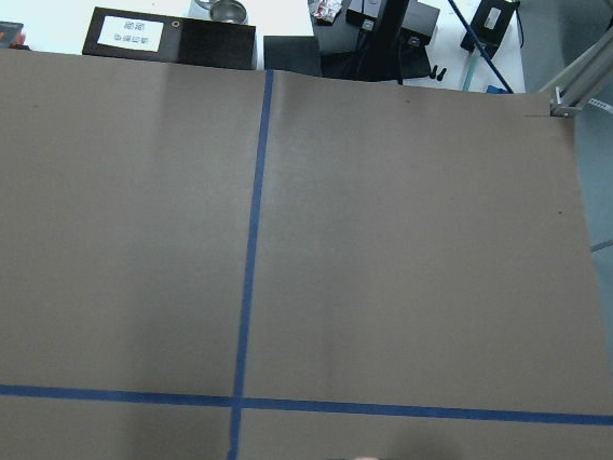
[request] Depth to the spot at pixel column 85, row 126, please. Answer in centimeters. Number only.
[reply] 59.8
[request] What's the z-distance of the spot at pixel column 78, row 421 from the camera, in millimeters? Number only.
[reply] 491
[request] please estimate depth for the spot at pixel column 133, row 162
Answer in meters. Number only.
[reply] 0.587
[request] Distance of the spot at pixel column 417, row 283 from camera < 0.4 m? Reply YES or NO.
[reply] NO
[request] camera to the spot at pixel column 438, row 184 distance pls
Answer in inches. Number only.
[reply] 23.8
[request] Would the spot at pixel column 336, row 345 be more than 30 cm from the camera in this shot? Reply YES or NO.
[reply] YES
